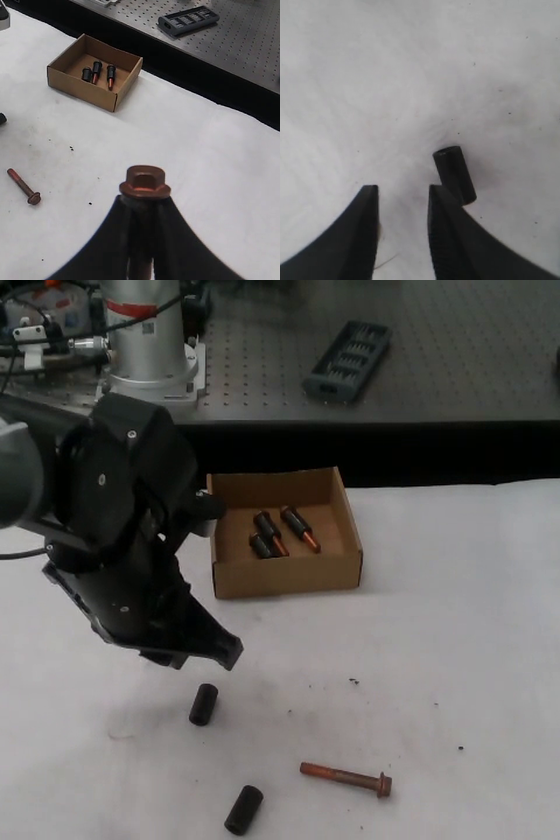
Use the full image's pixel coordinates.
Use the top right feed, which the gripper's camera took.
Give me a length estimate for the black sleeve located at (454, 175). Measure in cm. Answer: 3.6 centimetres
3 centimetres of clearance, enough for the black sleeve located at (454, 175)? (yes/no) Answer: Yes
